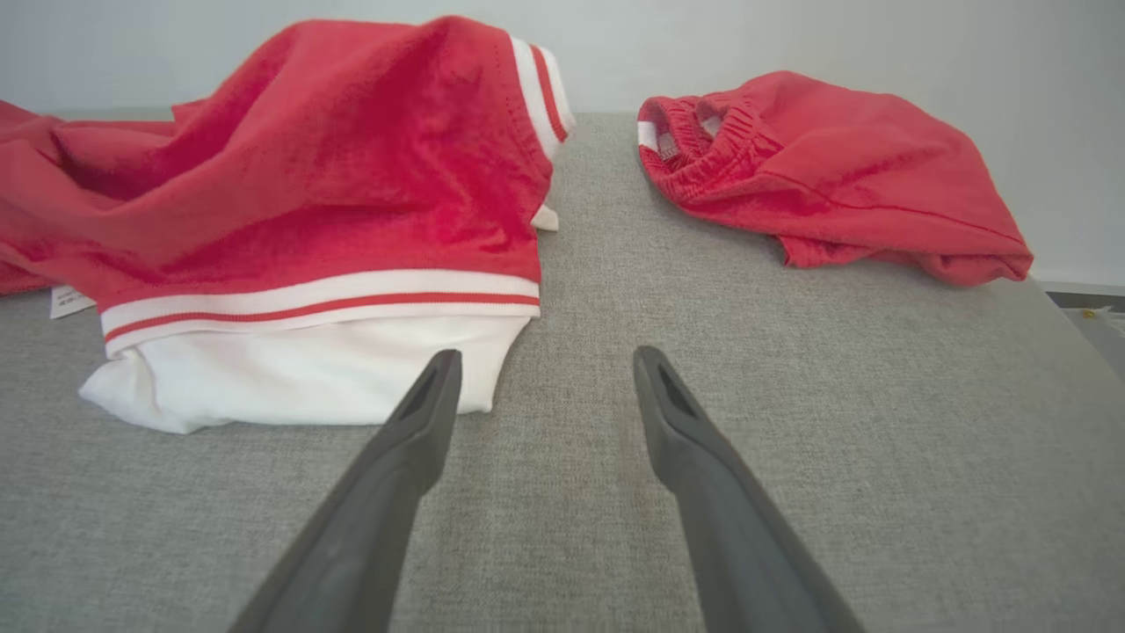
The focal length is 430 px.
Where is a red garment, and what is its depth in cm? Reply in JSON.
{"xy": [798, 159], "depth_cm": 19.5}
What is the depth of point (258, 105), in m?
0.138
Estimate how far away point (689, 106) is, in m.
0.255
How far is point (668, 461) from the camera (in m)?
0.087
